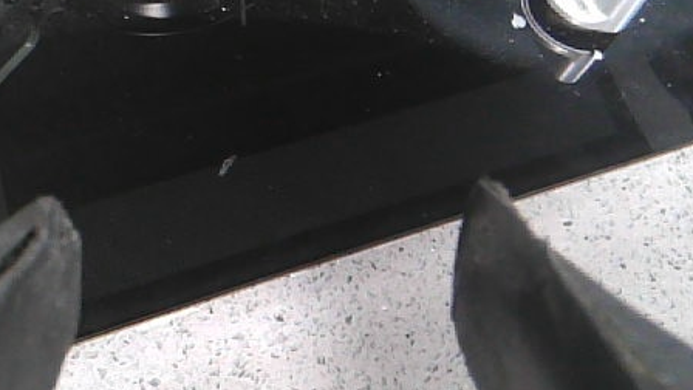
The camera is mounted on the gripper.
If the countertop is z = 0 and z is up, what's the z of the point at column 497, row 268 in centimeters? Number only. 17.6
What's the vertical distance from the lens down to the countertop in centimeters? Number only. 27.4
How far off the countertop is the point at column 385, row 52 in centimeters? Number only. 0.0
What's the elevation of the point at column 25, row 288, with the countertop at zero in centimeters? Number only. 18.2
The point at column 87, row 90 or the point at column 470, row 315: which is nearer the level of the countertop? point at column 87, row 90
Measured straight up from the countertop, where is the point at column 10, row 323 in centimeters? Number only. 18.4
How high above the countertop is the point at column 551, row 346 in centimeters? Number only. 18.6
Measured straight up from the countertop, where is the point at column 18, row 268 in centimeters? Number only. 18.5
